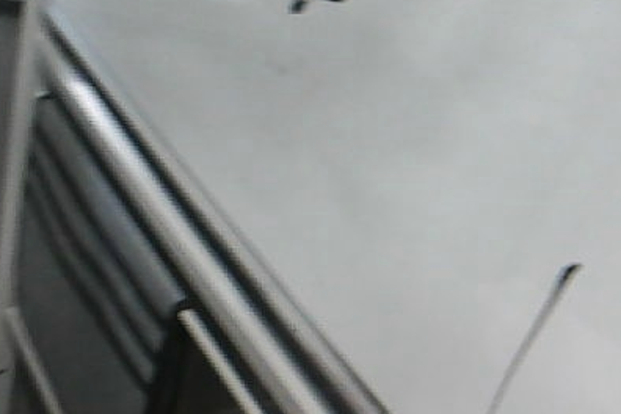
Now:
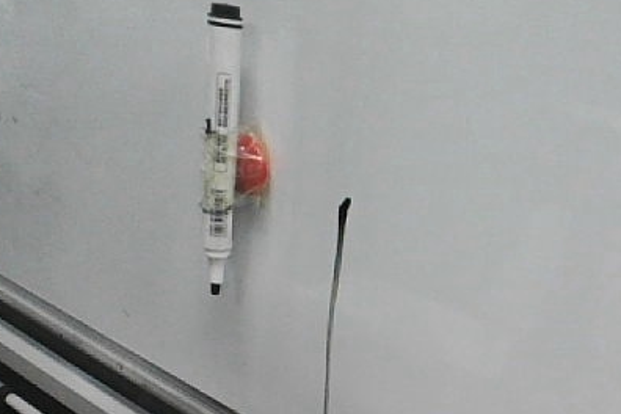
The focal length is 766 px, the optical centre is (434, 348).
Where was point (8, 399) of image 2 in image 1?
[181, 313]
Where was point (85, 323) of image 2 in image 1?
[277, 277]
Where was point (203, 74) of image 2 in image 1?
[473, 97]
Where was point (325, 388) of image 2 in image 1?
out of view
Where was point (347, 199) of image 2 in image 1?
[576, 265]
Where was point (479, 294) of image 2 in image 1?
out of view
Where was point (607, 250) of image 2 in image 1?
out of view
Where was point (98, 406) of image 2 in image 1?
[262, 355]
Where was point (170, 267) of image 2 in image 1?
[375, 259]
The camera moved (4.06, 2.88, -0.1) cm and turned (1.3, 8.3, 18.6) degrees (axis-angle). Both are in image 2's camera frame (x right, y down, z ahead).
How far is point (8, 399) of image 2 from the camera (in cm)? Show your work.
Match in image 1: (181, 313)
Lens distortion: small
Corrected for the turn = (181, 313) rotated by (-1.3, -8.3, -18.6) degrees = (58, 435)
Parallax in x = 58 − 8 = 50 px
Pixels from centre = 58 − 434 = -376 px
Depth = (focal length × move right − pixels from centre × move ahead) ÷ parallax = (766 × 4.06 − (-376) × (-0.1)) ÷ 50 = (3109.96 − 37.6) ÷ 50 = 3072.36 ÷ 50 = 61.4 cm
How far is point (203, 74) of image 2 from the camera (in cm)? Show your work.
Match in image 1: (473, 97)
Lens distortion: small
Corrected for the turn = (473, 97) rotated by (-1.3, -8.3, -18.6) degrees = (284, 132)
Parallax in x = 284 − 203 = 81 px
Pixels from centre = 284 − 434 = -150 px
Depth = (focal length × move right − pixels from centre × move ahead) ÷ parallax = (766 × 4.06 − (-150) × (-0.1)) ÷ 81 = (3109.96 − 15) ÷ 81 = 3094.96 ÷ 81 = 38.2 cm
